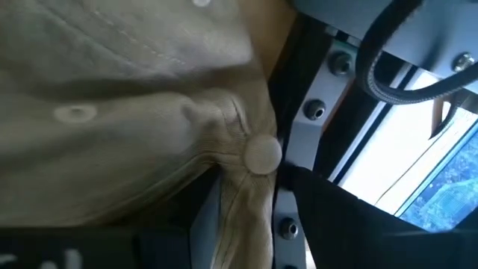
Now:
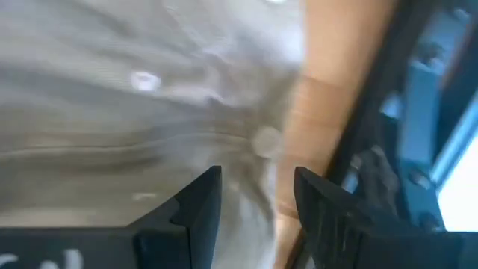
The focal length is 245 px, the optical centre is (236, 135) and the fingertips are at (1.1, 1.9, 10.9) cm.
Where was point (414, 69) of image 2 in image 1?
[298, 123]
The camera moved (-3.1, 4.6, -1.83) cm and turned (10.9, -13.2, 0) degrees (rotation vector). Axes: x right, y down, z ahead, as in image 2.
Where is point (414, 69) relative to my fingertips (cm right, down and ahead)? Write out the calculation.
Match in image 1: (298, 123)
Lens distortion: small
Without the rotation = (298, 123) rotated by (-10.9, 13.2, 0) degrees = (364, 171)
Parallax in y = 171 − 69 = 102 px
Pixels from centre = 171 − 135 = 36 px
Depth = (focal length × move down − pixels from centre × move ahead) ÷ parallax = (245 × 4.6 − 36 × (-1.83)) ÷ 102 = (1127 − (-65.88)) ÷ 102 = 1192.88 ÷ 102 = 11.7 cm
Right of the camera = (x − centre x) × depth ÷ focal length = (414 − 236) × 11.7 ÷ 245 = 8.5 cm
Down from the camera = (y − centre y) × depth ÷ focal length = (69 − 135) × 11.7 ÷ 245 = -3.2 cm
Offset = (right, down, depth) − fingertips = (8.5, -3.2, 11.7) − (1.1, 1.9, 10.9) = (7.4, -5.1, 0.8) cm
Between the fingers? no
